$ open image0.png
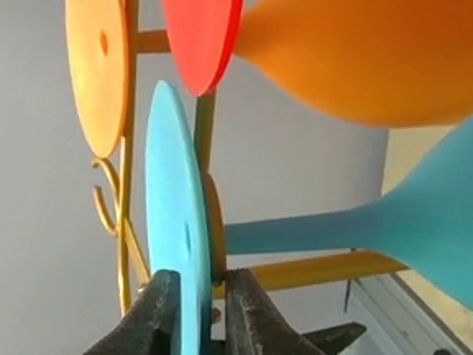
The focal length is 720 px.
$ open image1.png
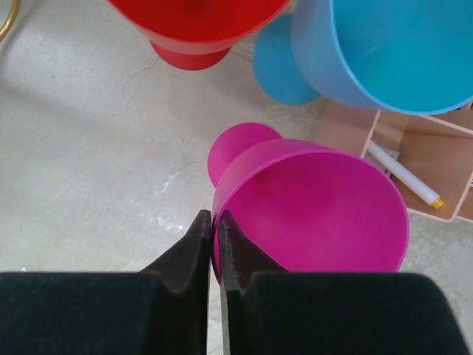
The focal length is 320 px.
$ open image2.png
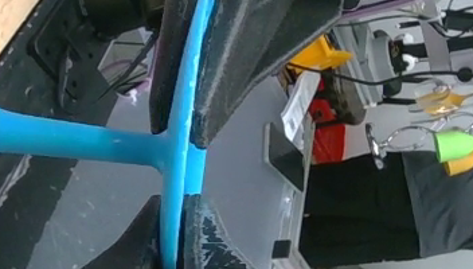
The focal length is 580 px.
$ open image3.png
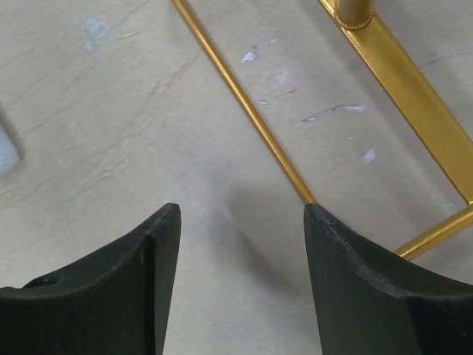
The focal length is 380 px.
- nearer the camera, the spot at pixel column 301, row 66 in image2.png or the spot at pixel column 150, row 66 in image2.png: the spot at pixel column 150, row 66 in image2.png
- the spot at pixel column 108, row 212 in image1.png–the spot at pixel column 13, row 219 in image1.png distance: 0.086 meters
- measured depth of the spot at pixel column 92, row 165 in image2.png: 0.531 meters
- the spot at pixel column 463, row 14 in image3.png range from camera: 0.151 meters
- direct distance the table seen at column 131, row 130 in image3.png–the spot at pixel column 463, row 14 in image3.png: 0.159 meters
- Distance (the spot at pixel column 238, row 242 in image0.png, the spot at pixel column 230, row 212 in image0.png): 0.625 meters
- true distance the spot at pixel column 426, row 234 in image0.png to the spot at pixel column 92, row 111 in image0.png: 0.137 meters
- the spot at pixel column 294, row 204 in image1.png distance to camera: 0.184 meters
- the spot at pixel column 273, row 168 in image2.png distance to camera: 0.912 meters
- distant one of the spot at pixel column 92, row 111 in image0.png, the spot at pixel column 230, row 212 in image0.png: the spot at pixel column 230, row 212 in image0.png
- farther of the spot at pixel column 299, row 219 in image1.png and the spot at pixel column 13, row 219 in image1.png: the spot at pixel column 13, row 219 in image1.png
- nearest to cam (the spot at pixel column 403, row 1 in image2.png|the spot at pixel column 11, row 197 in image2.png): the spot at pixel column 11, row 197 in image2.png
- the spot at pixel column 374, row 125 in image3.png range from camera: 0.162 meters
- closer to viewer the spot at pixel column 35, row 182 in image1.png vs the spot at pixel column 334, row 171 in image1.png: the spot at pixel column 334, row 171 in image1.png
